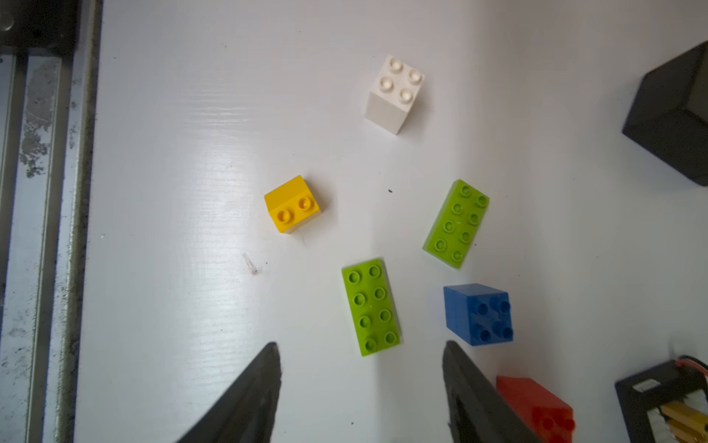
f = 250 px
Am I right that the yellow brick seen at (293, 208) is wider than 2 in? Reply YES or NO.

NO

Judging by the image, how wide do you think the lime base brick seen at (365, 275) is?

1.3 in

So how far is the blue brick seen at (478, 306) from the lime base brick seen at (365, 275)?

3.2 in

